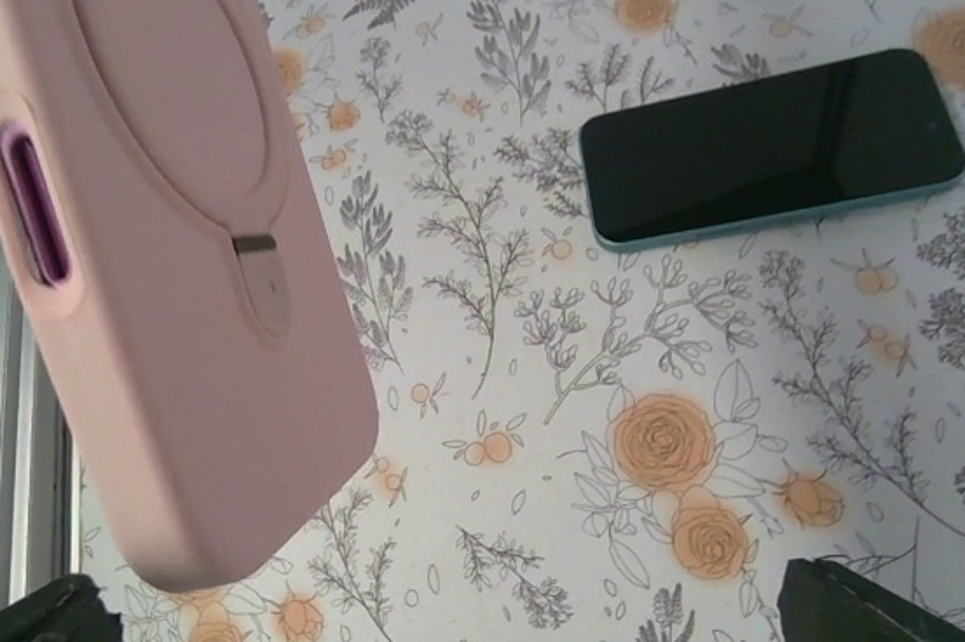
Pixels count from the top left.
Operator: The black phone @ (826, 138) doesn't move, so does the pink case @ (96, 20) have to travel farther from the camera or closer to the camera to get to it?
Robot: Farther.
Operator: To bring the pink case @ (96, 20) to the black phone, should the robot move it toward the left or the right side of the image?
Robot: Right.
